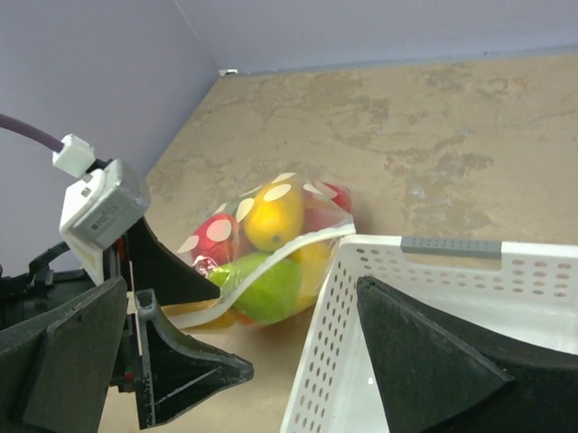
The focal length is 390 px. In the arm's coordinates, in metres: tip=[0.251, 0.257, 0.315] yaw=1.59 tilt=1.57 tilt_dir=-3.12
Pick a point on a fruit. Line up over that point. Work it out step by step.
Fruit: at (275, 217)
Spot straight below the gripper: below the image
Offset right in the image ≈ -0.046 m
Offset up in the image ≈ 0.186 m
Image right, in the arm's axes = (cos(yaw), sin(yaw)) = (cos(1.59), sin(1.59)) = (-0.019, 1.000)
Image up, in the arm's axes = (-sin(yaw), cos(yaw)) = (-1.000, -0.019)
Move = offset right · image right + offset up · image up = -0.046 · (-0.019, 1.000) + 0.186 · (-1.000, -0.019) = (-0.185, -0.050) m
New position = tip + move = (0.251, 0.257) + (-0.185, -0.050) = (0.066, 0.207) m
Length of the move = √((-0.185)² + (-0.050)²) = 0.192 m
Already lined up (within 0.02 m)? 0.192 ≥ 0.02, so no
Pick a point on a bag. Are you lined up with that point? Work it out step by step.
Bag: at (266, 253)
Spot straight below the gripper: below the image
Offset right in the image ≈ -0.066 m
Offset up in the image ≈ 0.159 m
Image right, in the arm's axes = (cos(yaw), sin(yaw)) = (cos(1.59), sin(1.59)) = (-0.019, 1.000)
Image up, in the arm's axes = (-sin(yaw), cos(yaw)) = (-1.000, -0.019)
Move = offset right · image right + offset up · image up = -0.066 · (-0.019, 1.000) + 0.159 · (-1.000, -0.019) = (-0.158, -0.069) m
New position = tip + move = (0.251, 0.257) + (-0.158, -0.069) = (0.093, 0.188) m
Length of the move = √((-0.158)² + (-0.069)²) = 0.172 m
Lined up (within 0.02 m)? 0.172 ≥ 0.02, so no
